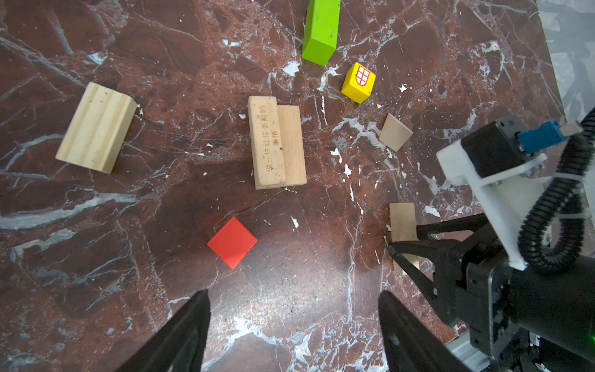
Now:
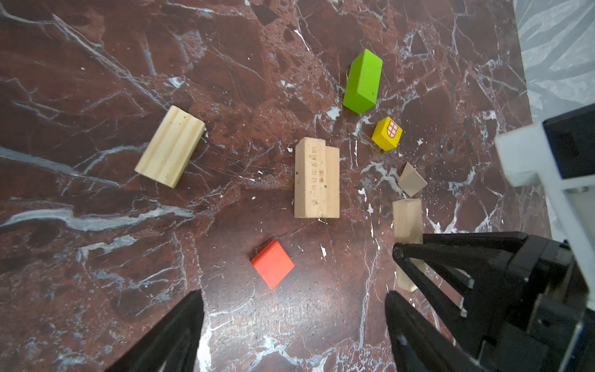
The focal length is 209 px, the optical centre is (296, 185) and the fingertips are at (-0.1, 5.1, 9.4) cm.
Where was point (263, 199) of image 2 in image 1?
[217, 174]
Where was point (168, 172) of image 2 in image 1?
[94, 156]
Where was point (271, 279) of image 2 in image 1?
[232, 258]
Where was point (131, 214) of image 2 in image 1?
[66, 206]
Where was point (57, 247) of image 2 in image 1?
out of view
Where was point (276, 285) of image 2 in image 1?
[239, 264]
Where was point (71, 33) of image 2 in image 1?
out of view
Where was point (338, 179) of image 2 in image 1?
[301, 141]
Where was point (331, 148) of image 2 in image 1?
[288, 106]
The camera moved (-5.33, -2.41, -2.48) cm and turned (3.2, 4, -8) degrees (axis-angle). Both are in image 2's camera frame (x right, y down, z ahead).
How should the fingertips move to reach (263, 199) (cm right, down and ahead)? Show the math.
Same point in image 1: (217, 174)
Lens distortion: small
Without the rotation = (217, 174) rotated by (-3.2, -4, 8) degrees = (202, 173)
Parallax in x = 202 - 263 = -61 px
Pixels from centre = 202 - 296 = -94 px
Depth = (focal length × move right - pixels from centre × move ahead) / parallax = (209 × (-5.33) - (-94) × (-2.48)) / (-61) = (-1113.97 - 233.12) / (-61) = -1347.09 / (-61) = 22.1 cm
Right of the camera = (x - centre x) × depth / focal length = (263 - 296) × 22.1 / 209 = -3.5 cm
Down from the camera = (y - centre y) × depth / focal length = (199 - 185) × 22.1 / 209 = 1.5 cm
From the fingertips = (right, down, depth) - fingertips = (-3.5, 1.5, 22.1) - (-0.1, 5.1, 9.4) = (-3.4, -3.6, 12.7) cm
Would the fingertips close on that exact spot? no
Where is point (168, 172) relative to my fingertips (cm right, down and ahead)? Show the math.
Same point in image 1: (94, 156)
Lens distortion: small
Without the rotation = (94, 156) rotated by (-3.2, -4, 8) degrees = (72, 136)
Parallax in x = 72 - 168 = -96 px
Pixels from centre = 72 - 296 = -224 px
Depth = (focal length × move right - pixels from centre × move ahead) / parallax = (209 × (-5.33) - (-224) × (-2.48)) / (-96) = (-1113.97 - 555.52) / (-96) = -1669.49 / (-96) = 17.4 cm
Right of the camera = (x - centre x) × depth / focal length = (168 - 296) × 17.4 / 209 = -10.7 cm
Down from the camera = (y - centre y) × depth / focal length = (172 - 185) × 17.4 / 209 = -1.1 cm
From the fingertips = (right, down, depth) - fingertips = (-10.7, -1.1, 17.4) - (-0.1, 5.1, 9.4) = (-10.6, -6.2, 8.0) cm
Would the fingertips close on that exact spot? no
